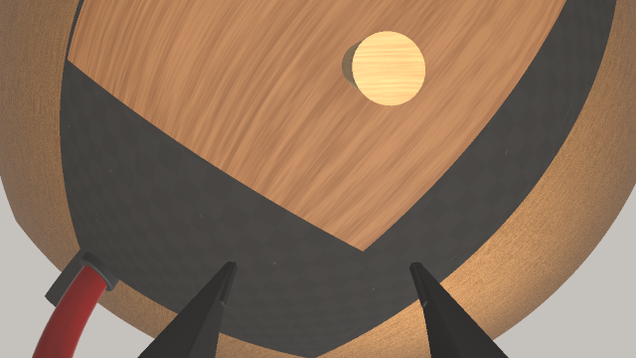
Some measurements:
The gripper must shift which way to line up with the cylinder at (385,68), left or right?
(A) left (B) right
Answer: B
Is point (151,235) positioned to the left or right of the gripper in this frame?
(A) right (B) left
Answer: B
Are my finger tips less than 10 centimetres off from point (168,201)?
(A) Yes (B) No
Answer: B
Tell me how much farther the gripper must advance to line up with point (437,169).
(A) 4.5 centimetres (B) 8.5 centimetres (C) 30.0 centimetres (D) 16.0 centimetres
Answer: B
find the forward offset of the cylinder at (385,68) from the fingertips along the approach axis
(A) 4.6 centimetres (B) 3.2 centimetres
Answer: B
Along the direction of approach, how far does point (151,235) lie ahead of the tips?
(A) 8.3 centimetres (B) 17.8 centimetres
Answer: A
